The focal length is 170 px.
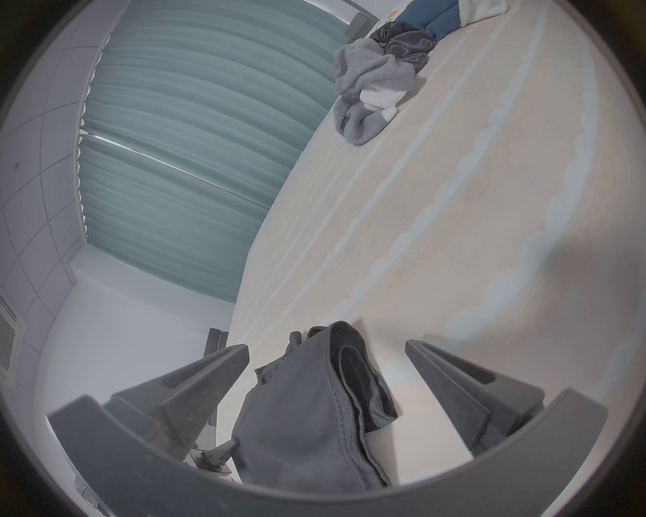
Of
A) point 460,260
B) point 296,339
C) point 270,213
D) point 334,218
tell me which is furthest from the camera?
point 270,213

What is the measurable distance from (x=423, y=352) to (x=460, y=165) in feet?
0.45

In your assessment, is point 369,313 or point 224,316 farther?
point 224,316

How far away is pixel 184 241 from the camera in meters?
1.63

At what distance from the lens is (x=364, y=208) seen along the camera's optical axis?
19.9 cm

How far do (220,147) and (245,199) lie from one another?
1.657ft

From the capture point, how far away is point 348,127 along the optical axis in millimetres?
280

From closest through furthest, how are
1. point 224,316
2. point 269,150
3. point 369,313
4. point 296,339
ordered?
point 369,313
point 296,339
point 269,150
point 224,316

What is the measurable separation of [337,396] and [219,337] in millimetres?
2508

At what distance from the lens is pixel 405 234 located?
13.5 centimetres

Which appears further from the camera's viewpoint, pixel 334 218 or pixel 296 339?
pixel 334 218

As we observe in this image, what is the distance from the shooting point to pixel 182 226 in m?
1.51

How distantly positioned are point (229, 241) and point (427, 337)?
1.97 metres

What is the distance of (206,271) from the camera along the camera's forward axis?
1943 millimetres

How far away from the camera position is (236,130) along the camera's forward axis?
108.6 centimetres

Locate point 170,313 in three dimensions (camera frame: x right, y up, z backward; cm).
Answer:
(-193.2, -68.7, -171.8)

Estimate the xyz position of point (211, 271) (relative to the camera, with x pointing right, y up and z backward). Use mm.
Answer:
(-1387, -161, -1967)

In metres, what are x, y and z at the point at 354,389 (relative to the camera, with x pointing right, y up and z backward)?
(0.022, -0.089, -0.101)

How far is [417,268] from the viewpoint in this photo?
0.382 feet

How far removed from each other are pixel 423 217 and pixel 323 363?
0.463 feet

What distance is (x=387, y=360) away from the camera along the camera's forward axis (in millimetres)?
108

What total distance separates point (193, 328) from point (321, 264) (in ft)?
8.55

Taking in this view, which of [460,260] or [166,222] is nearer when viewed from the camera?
[460,260]
